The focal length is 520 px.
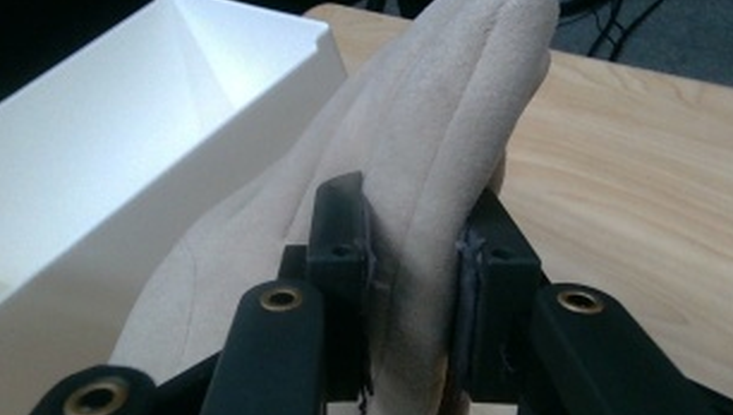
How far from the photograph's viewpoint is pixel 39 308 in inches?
9.14

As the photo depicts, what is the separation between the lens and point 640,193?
13.27 inches

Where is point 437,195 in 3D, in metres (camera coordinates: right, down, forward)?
(0.012, -0.002, 0.089)

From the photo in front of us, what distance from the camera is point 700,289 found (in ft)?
0.941

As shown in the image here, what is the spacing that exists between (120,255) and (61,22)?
78.5 cm

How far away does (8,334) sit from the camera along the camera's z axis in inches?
8.92

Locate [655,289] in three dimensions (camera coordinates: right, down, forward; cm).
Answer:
(16.0, 4.5, 29.4)

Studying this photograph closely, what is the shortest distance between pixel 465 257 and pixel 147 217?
0.210 m

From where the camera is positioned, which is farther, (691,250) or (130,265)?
(691,250)

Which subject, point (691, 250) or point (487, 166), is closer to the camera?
point (487, 166)

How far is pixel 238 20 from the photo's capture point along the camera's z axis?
1.175 feet

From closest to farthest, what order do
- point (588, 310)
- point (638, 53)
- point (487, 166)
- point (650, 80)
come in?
point (588, 310), point (487, 166), point (650, 80), point (638, 53)

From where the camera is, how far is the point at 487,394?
0.265 feet

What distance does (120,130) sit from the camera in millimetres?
433

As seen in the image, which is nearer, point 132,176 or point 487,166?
point 487,166

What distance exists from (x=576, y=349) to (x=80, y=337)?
10.10 inches

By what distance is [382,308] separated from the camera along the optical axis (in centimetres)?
8.9

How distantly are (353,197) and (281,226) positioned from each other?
4.0 centimetres

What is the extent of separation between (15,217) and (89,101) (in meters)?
0.108

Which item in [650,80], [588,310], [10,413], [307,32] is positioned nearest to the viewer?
[588,310]

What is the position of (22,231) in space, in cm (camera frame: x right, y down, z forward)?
(-27.6, 1.9, 40.7)

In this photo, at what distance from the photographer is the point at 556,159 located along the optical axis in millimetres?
374

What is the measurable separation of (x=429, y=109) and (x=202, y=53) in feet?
1.357
